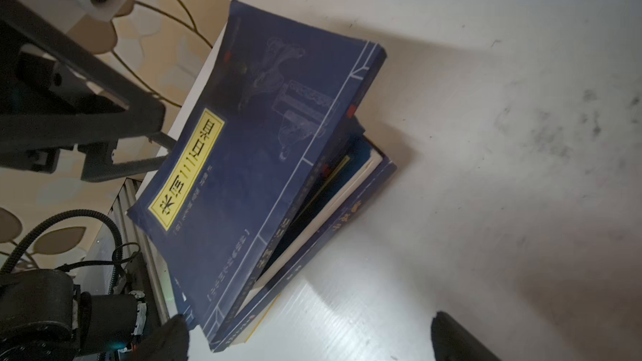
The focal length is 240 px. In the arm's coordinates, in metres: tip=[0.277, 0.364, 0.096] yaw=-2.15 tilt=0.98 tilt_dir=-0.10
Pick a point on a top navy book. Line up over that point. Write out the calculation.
Top navy book: pixel (271, 149)
Where the gripper would land: (378, 314)
Gap right in the image: about -0.032 m
Gap up in the image: about 0.091 m
Image right, in the arm's axes = (cos(yaw), sin(yaw)) = (cos(-2.15), sin(-2.15)) = (-0.547, -0.837)
Image up, in the arm's axes = (-sin(yaw), cos(yaw)) = (0.837, -0.547)
Move = gap right * image right + gap up * image up = -0.032 * (-0.547, -0.837) + 0.091 * (0.837, -0.547) = (0.094, -0.023) m
New position = tip + move = (0.277, 0.364) + (0.094, -0.023) = (0.371, 0.341) m
Length of the move = sqrt(0.094^2 + (-0.023)^2) = 0.097 m
Lined up before moving (within 0.02 m)? 0.097 >= 0.02, so no
